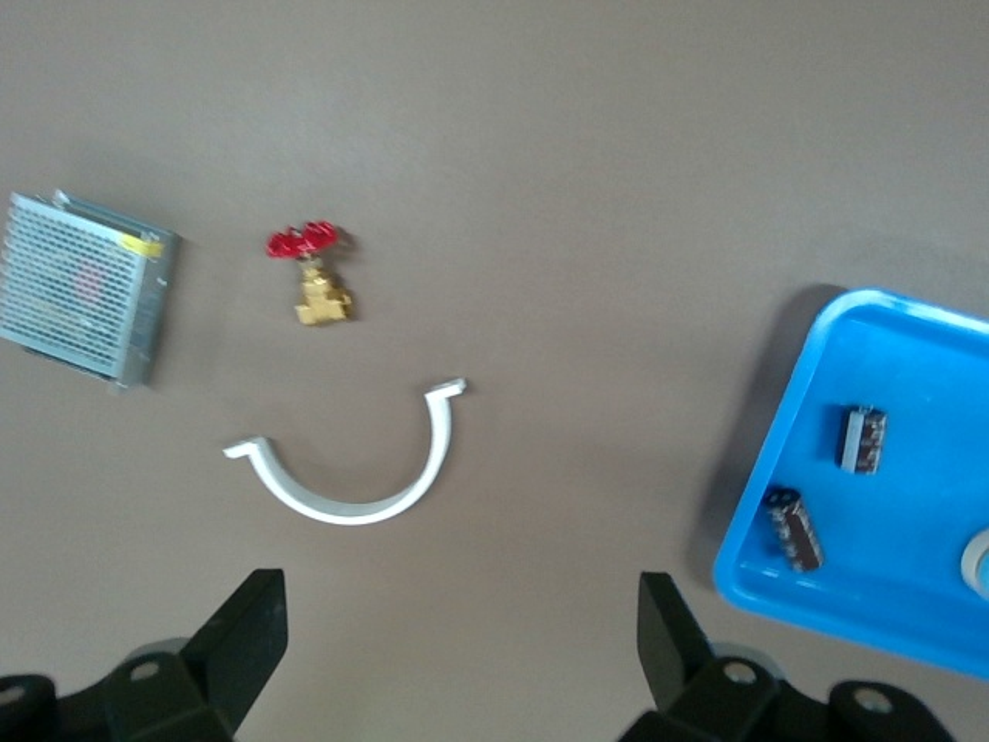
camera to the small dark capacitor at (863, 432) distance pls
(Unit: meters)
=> Roughly 0.439 m
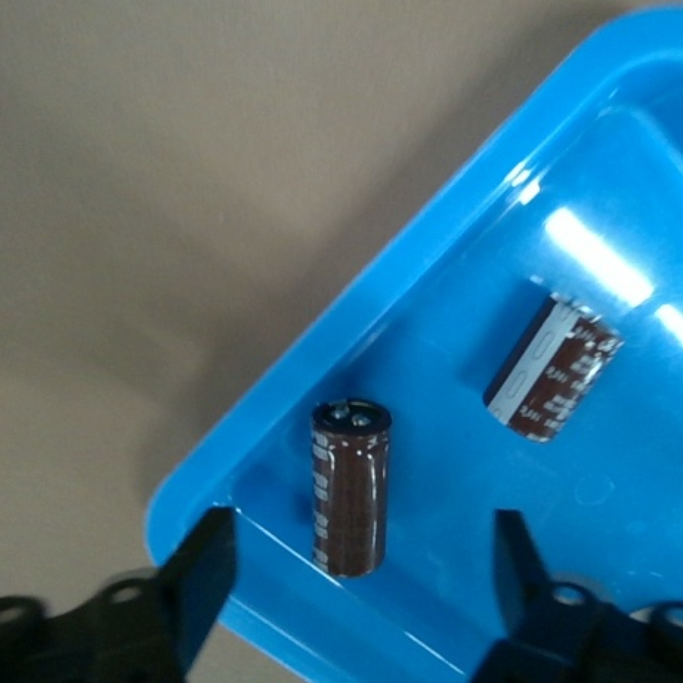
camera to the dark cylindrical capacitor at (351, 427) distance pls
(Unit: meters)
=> Roughly 0.203 m
